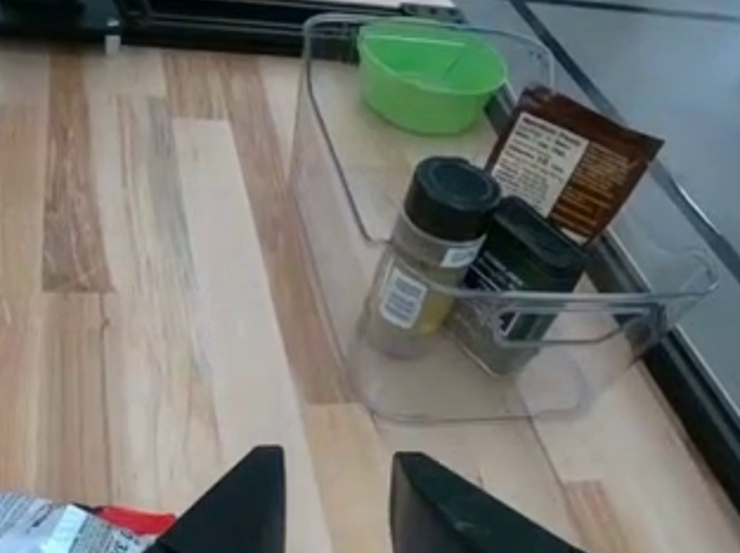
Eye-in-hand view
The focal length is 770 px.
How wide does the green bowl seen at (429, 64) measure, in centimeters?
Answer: It's about 11.2 cm across.
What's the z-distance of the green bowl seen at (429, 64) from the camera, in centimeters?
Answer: Approximately 59.0 cm.
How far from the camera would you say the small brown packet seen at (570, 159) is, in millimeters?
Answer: The depth is 432 mm.
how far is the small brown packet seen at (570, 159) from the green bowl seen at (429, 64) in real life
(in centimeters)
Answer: I get 19.9 cm.
